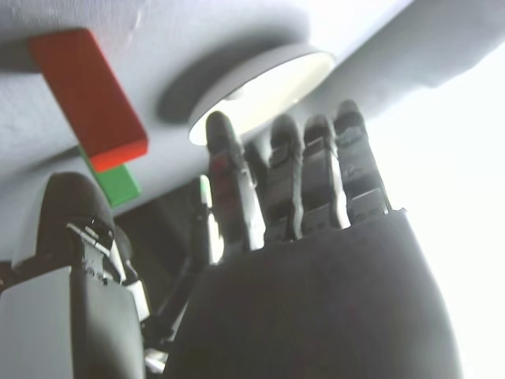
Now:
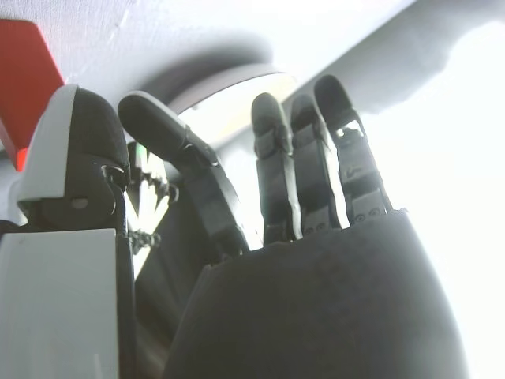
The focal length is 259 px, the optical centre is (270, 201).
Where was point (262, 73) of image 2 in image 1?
[297, 54]
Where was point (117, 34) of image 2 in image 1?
[135, 36]
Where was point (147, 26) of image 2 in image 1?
[164, 23]
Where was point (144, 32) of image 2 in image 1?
[162, 30]
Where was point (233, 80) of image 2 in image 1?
[263, 68]
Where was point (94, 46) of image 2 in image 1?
[115, 51]
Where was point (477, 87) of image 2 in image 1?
out of view
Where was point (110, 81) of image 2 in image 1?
[140, 82]
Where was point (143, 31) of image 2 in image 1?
[161, 28]
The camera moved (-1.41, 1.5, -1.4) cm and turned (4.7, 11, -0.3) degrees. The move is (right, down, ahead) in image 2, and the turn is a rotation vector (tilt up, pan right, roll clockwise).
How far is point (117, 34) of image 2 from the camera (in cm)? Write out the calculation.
In image 1: (135, 36)
Lens distortion: small
Corrected for the turn = (135, 36) rotated by (-4.7, -11, 0.3) degrees = (74, 45)
Parallax in x = 74 - 117 = -43 px
Pixels from centre = 74 - 270 = -196 px
Depth = (focal length · move right - pixels from centre · move ahead) / parallax = (259 · (-1.41) - (-196) · (-1.4)) / (-43) = (-365.19 - 274.4) / (-43) = -639.59 / (-43) = 14.9 cm
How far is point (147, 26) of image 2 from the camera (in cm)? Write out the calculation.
In image 1: (164, 23)
Lens distortion: small
Corrected for the turn = (164, 23) rotated by (-4.7, -11, 0.3) degrees = (109, 36)
Parallax in x = 109 - 147 = -38 px
Pixels from centre = 109 - 270 = -161 px
Depth = (focal length · move right - pixels from centre · move ahead) / parallax = (259 · (-1.41) - (-161) · (-1.4)) / (-38) = (-365.19 - 225.4) / (-38) = -590.59 / (-38) = 15.5 cm
